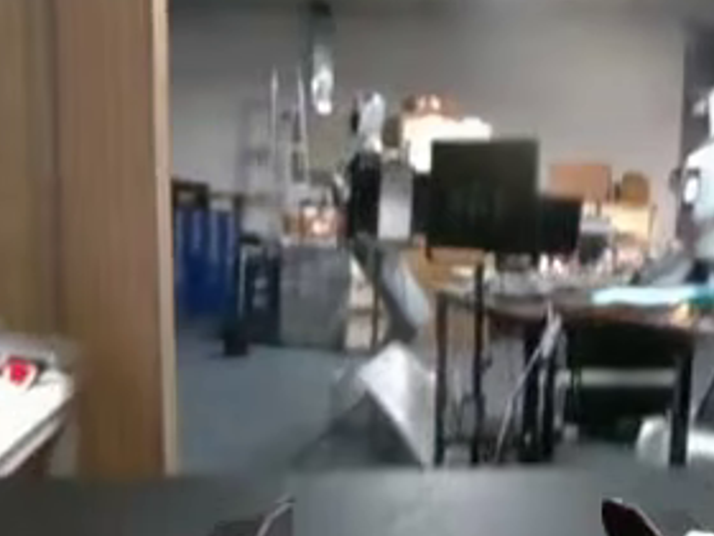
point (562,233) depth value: 4.131 m.
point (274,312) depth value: 6.611 m.
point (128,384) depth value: 1.150 m.
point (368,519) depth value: 0.583 m.
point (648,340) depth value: 4.025 m.
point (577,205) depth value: 4.118 m.
